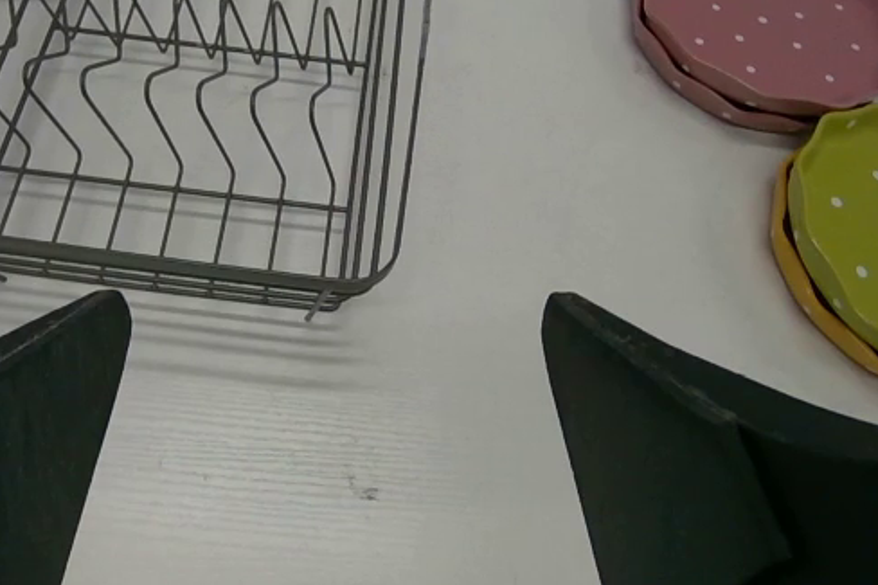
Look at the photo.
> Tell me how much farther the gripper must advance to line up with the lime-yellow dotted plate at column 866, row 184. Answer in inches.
Roughly 8.7 in.
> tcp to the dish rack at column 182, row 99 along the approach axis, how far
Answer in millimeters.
Roughly 273 mm.
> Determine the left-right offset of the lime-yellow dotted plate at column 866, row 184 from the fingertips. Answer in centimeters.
Right 32.5 cm.
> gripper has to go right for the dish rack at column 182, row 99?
No.
